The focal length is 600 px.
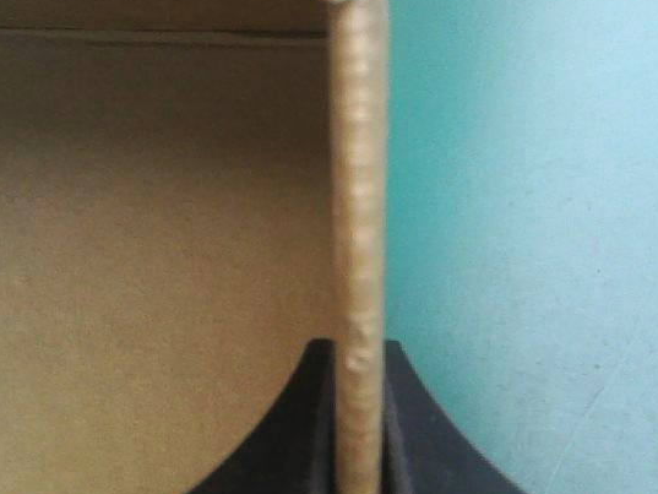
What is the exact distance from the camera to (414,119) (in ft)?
0.87

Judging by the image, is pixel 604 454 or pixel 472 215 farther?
pixel 472 215

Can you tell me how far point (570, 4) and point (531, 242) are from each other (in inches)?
4.88

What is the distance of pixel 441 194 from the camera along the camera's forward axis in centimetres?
24.6

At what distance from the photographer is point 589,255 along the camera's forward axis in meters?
0.22

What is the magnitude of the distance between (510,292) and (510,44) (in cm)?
12.2

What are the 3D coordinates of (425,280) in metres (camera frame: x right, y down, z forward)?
(0.037, 0.013, 0.231)

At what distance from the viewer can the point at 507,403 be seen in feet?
0.67

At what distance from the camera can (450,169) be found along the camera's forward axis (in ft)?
0.82

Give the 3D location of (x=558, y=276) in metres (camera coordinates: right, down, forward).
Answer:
(0.083, 0.011, 0.218)

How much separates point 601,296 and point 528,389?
4.2 cm

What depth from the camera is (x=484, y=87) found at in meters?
0.27

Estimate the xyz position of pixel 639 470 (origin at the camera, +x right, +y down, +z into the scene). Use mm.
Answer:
(94, 68, 185)

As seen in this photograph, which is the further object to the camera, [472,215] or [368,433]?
[472,215]

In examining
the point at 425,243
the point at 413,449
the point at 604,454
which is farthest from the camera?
the point at 425,243

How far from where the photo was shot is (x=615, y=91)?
0.811 ft

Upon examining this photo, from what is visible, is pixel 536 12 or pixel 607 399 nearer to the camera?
pixel 607 399

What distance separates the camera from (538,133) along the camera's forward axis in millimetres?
248

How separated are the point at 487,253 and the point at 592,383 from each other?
0.191 ft

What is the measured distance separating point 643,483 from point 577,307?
0.190 feet

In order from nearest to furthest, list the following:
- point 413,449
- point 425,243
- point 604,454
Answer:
point 413,449 < point 604,454 < point 425,243

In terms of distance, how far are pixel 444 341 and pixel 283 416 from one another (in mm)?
136

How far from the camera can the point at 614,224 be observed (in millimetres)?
222
